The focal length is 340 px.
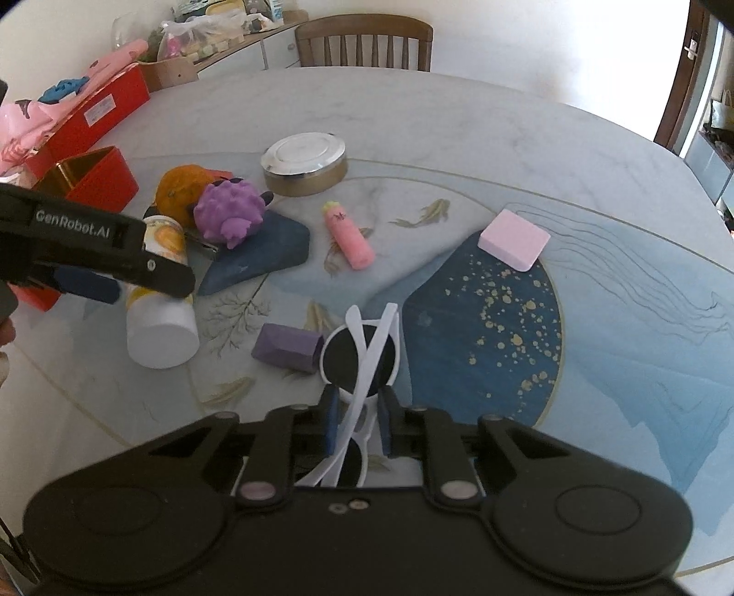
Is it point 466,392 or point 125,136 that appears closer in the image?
point 466,392

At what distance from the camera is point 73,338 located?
210mm

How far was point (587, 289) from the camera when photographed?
204mm

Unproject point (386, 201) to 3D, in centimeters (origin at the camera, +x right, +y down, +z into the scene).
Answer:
(2.0, -8.9, 26.2)

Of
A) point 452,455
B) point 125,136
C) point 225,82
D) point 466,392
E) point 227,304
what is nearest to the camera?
point 452,455

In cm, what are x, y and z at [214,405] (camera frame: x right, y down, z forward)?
(-8.3, 5.2, 17.8)

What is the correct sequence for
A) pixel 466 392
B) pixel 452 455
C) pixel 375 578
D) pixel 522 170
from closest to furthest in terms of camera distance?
pixel 375 578 → pixel 452 455 → pixel 466 392 → pixel 522 170

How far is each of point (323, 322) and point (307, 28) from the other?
113.0 cm

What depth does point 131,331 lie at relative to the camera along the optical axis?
0.512ft

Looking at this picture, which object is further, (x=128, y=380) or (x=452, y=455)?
(x=128, y=380)

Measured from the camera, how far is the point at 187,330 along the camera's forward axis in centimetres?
17.0

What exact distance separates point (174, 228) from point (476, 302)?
214mm

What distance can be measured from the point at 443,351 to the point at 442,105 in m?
0.340

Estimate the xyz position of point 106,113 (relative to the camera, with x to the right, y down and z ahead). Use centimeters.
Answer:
(-51.8, -40.7, 45.5)

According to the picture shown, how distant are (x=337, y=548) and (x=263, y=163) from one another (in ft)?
0.964

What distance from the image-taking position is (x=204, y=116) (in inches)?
16.23

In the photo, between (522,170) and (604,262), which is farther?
(522,170)

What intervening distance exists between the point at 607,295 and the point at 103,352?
0.373 metres

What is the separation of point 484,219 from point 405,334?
12.0cm

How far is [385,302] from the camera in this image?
0.208 m

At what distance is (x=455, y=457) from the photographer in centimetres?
6.8

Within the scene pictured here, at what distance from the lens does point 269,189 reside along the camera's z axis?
28.3 cm

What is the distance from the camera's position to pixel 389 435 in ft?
0.306
